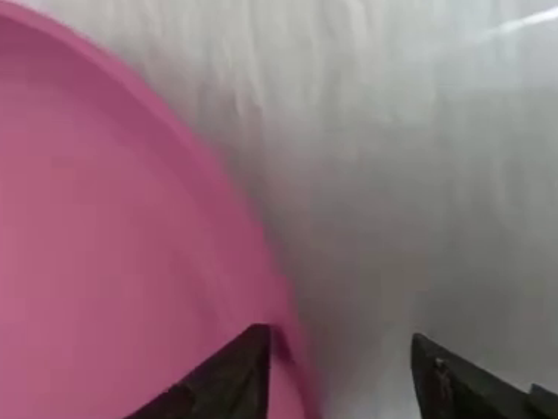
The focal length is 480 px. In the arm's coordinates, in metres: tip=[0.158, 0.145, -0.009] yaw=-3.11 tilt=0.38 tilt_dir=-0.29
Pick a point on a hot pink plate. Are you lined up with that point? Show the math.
Hot pink plate: pixel (45, 269)
Spot straight below the gripper: (336, 338)
Error right in the image ≈ -0.083 m
Error up in the image ≈ 0.010 m
Image right, in the arm's axes = (cos(yaw), sin(yaw)) = (cos(-3.11), sin(-3.11)) = (-1.000, -0.032)
Image up, in the arm's axes = (-sin(yaw), cos(yaw)) = (0.032, -1.000)
Move = error right × image right + error up × image up = -0.083 × (-1.000, -0.032) + 0.010 × (0.032, -1.000) = (0.083, -0.007) m
New position = tip + move = (0.158, 0.145) + (0.083, -0.007) = (0.241, 0.138) m
Length of the move = √(0.083² + (-0.007)²) = 0.083 m
Lined up (within 0.02 m)? 0.083 ≥ 0.02, so no
